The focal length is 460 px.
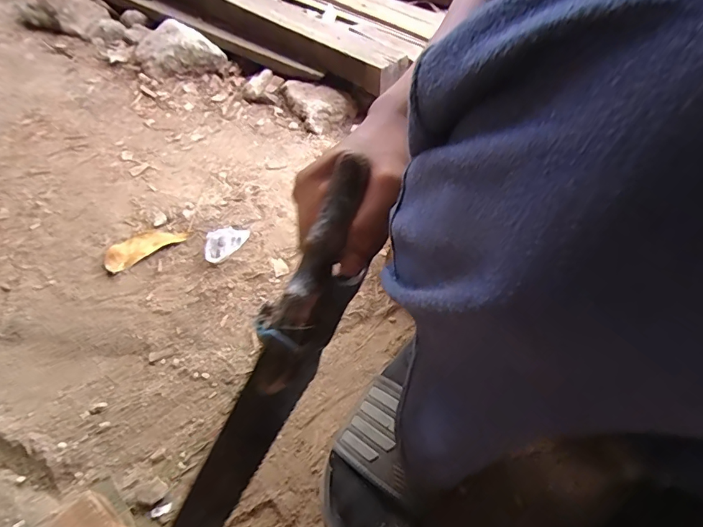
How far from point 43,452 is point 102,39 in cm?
85.0

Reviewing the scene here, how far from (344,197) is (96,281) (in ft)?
1.476

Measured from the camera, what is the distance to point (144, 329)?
0.531m

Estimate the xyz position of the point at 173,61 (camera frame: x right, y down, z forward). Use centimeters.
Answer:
(-34.1, -38.6, 87.9)

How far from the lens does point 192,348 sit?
51.8 centimetres

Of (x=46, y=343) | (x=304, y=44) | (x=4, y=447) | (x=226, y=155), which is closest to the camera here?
(x=4, y=447)

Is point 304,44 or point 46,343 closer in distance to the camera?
point 46,343

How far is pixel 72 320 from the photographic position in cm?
54.2

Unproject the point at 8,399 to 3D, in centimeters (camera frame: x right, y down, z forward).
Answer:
(-36.3, 14.4, 48.5)

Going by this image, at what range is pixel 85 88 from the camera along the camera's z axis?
2.873ft

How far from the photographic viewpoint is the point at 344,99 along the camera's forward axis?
80.3cm

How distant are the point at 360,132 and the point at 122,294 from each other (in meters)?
0.408

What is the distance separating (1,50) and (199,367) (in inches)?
35.28

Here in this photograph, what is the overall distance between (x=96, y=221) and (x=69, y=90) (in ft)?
1.310

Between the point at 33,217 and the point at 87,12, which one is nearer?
the point at 33,217

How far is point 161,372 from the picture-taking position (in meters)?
0.501

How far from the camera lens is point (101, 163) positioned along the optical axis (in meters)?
0.731

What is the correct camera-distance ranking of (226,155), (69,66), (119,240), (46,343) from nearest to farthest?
(46,343), (119,240), (226,155), (69,66)

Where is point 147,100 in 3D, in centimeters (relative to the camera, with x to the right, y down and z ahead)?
(-38.1, -30.2, 85.3)

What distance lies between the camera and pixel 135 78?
0.885m

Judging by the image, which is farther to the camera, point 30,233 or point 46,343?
point 30,233

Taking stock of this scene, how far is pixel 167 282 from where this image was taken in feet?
1.891

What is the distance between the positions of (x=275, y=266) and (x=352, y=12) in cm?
69.2
